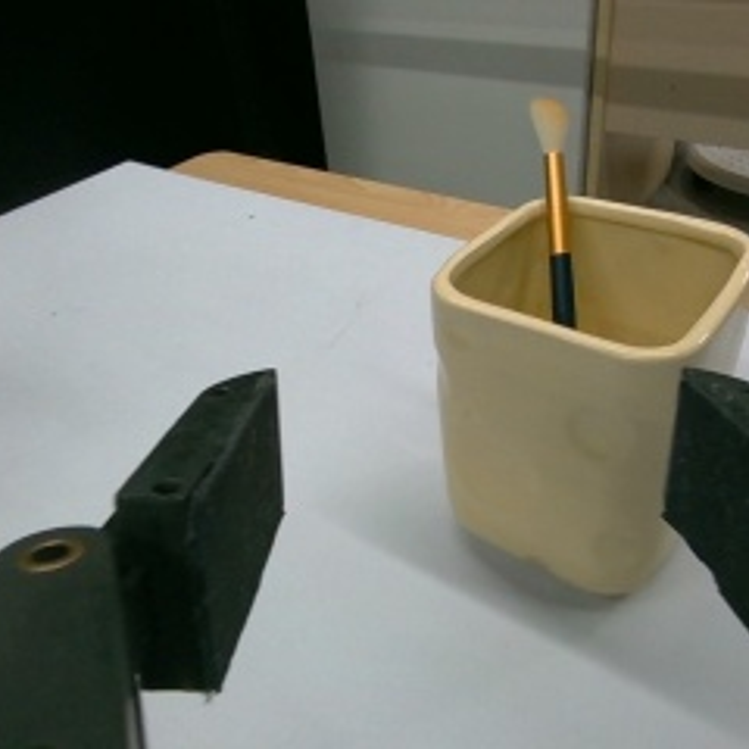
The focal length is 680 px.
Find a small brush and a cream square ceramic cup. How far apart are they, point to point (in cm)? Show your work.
Small brush: at (553, 204), depth ≈ 23.6 cm
Cream square ceramic cup: at (588, 447), depth ≈ 18.6 cm
Difference across the image ≈ 7.9 cm
Depth difference = 23.6 - 18.6 = 5.0 cm
Straight-line distance = sqrt(difference across the image^2 + depth difference^2) = sqrt(7.9^2 + 5.0^2) = 9.3 cm
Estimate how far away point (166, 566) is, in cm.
6.9
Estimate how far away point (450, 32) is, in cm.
143.4
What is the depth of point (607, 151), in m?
1.462
